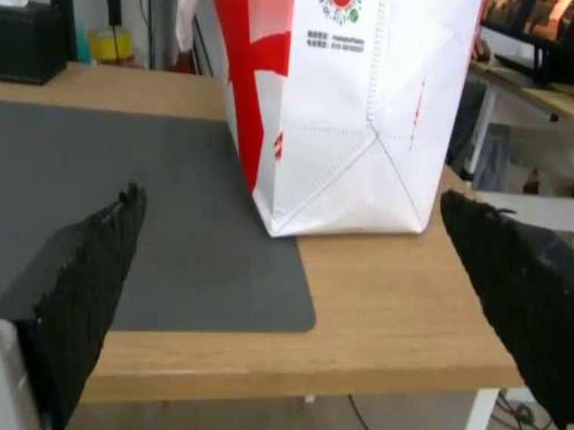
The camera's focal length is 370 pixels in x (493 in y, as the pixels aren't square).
Operator: Does this frame include the bag?
Robot: Yes.
Operator: Depth to the spot at column 399, row 4, please. Measure in mm. Reply in plain English.
Robot: Its depth is about 362 millimetres.
Operator: Depth to the spot at column 132, row 304, please. Measure in mm. Reply in plain English.
Robot: It's 320 millimetres away.
